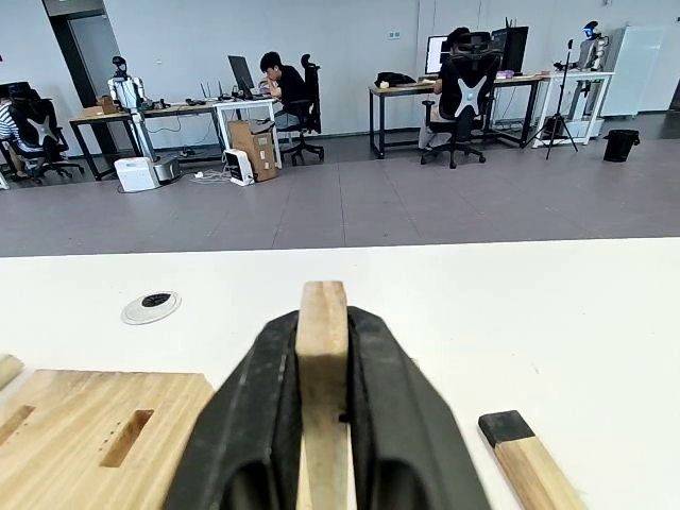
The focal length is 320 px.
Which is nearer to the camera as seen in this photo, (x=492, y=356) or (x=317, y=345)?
(x=317, y=345)

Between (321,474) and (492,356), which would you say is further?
(492,356)

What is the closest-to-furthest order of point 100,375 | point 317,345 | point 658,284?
point 317,345
point 100,375
point 658,284

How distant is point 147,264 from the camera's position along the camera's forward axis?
0.43 meters

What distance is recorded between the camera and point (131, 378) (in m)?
0.20

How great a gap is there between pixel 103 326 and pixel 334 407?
35.4 cm

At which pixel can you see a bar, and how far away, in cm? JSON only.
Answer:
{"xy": [322, 341], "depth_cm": 7.5}

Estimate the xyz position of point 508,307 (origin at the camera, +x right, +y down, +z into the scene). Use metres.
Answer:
(0.166, 0.023, 0.306)

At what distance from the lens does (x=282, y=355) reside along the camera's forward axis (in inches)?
2.80

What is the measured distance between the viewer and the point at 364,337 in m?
0.08

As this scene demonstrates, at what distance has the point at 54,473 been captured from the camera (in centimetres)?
15.9

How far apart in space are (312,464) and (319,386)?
0.03 m

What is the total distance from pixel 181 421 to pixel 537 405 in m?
0.23

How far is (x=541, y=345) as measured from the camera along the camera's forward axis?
26.6cm

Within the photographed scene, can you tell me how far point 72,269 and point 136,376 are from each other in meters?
0.35

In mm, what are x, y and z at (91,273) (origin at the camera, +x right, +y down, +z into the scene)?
(-324, -14, 432)

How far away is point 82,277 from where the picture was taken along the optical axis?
1.392 ft

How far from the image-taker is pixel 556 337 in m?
0.27
